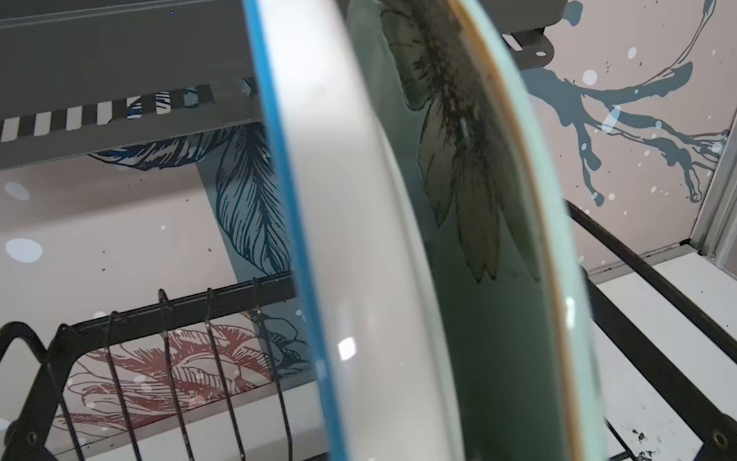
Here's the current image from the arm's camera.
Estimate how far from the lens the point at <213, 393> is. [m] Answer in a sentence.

The camera's distance to the point at <213, 393> comes out to 0.514 m.

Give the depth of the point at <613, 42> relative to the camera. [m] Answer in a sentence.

In this image, the depth of the point at <613, 42> is roughly 0.450 m.

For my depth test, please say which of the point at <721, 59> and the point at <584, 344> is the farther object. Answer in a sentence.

Measured from the camera, the farther of the point at <721, 59> and the point at <584, 344> is the point at <721, 59>.

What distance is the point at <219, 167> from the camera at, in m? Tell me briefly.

The depth of the point at <219, 167> is 0.410 m.

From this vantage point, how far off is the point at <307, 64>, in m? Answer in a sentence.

Looking through the camera, the point at <307, 64> is about 0.077 m away.

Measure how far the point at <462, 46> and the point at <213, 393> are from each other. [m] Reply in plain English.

Straight-line distance, the point at <462, 46> to the point at <213, 393>: 0.522 m.

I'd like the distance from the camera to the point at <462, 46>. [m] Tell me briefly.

The point at <462, 46> sits 0.076 m from the camera.

